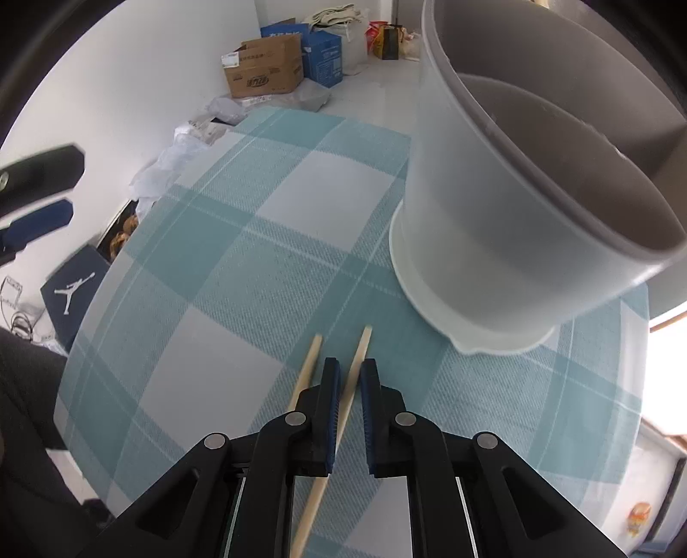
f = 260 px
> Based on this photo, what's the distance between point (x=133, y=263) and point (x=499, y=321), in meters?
0.228 m
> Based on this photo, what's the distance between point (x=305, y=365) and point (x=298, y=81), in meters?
1.069 m
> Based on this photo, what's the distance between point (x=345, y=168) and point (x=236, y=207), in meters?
0.081 m
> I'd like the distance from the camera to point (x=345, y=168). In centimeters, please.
17.3 cm
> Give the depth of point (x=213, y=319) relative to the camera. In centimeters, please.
13.3 cm
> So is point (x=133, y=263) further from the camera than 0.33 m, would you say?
no
